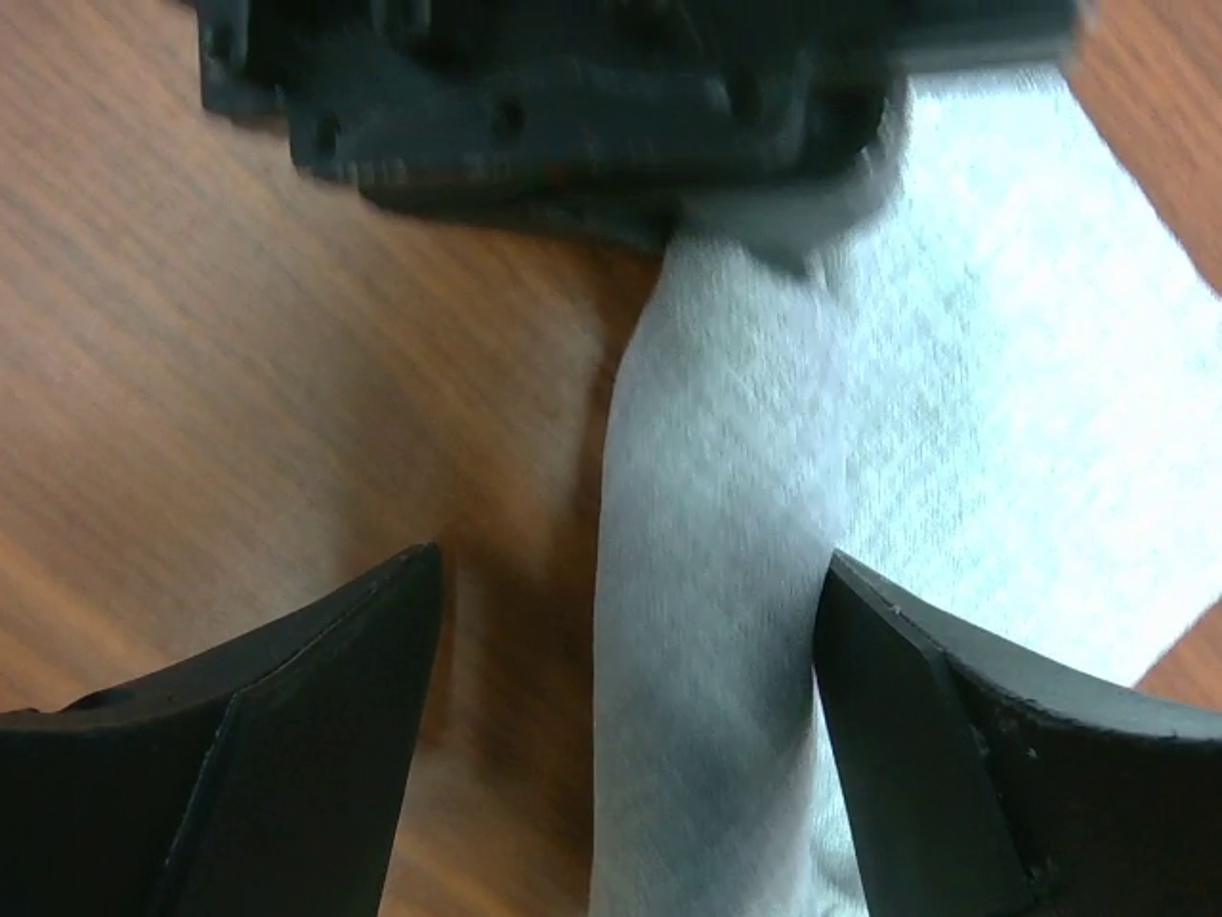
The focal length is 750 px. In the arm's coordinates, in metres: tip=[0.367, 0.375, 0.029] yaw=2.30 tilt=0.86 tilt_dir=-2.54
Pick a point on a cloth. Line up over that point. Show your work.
Cloth: at (978, 409)
Going straight down, the gripper lands at: (619, 560)
Gap right in the picture ≈ 0.083 m
Gap up in the picture ≈ 0.031 m
Picture right, in the arm's axes = (cos(yaw), sin(yaw)) = (cos(2.30), sin(2.30)) = (-0.666, 0.746)
Picture up, in the arm's axes = (-sin(yaw), cos(yaw)) = (-0.746, -0.666)
Move = gap right × picture right + gap up × picture up = 0.083 × (-0.666, 0.746) + 0.031 × (-0.746, -0.666) = (-0.078, 0.041) m
Goal = tip + move = (0.367, 0.375) + (-0.078, 0.041) = (0.289, 0.416) m
Length of the move = √((-0.078)² + 0.041²) = 0.088 m
Already lined up (within 0.02 m)? 0.088 ≥ 0.02, so no
